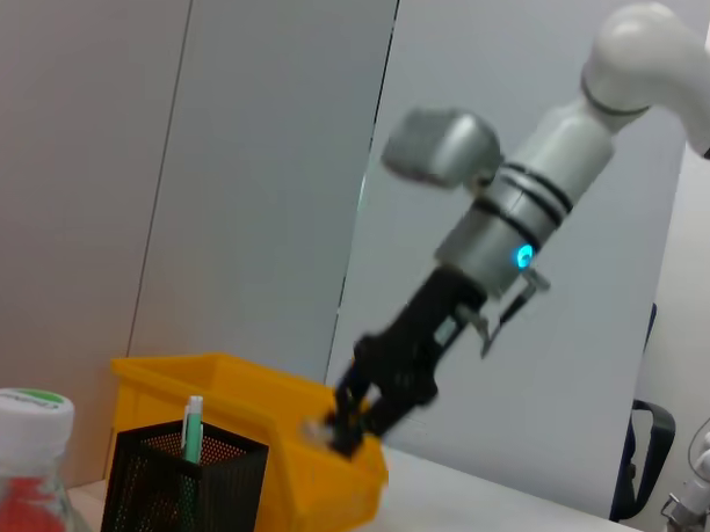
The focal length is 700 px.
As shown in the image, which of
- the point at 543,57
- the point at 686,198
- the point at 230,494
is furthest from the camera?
the point at 686,198

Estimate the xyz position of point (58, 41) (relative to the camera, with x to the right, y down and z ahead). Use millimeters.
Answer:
(-220, -167, 527)

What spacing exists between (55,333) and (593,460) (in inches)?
25.40

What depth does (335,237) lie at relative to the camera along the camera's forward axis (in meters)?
0.96

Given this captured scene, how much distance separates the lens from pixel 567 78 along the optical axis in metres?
0.91

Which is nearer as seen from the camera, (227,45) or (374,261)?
(227,45)

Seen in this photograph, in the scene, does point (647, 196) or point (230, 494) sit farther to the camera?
point (647, 196)

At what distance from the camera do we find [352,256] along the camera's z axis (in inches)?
39.63

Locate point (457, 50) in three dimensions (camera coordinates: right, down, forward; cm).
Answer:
(13.8, -29.1, 96.1)

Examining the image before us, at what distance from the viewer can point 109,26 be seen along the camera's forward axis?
22.22 inches

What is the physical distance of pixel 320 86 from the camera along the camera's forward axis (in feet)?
2.80

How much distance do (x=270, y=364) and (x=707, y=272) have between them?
1974mm

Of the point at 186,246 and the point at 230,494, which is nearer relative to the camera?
the point at 230,494

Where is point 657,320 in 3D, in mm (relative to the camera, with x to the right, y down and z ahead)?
(1024, 185, 2433)

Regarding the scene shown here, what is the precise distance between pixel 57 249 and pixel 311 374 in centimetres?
48.2

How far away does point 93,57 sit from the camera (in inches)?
21.93

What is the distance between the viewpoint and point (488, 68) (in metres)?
0.95

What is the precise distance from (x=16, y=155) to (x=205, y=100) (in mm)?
210

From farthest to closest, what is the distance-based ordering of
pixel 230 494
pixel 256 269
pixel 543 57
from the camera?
pixel 543 57 → pixel 256 269 → pixel 230 494

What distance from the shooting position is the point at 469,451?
935 millimetres

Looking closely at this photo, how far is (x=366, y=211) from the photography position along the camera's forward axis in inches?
39.42

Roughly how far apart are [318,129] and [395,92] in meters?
0.18
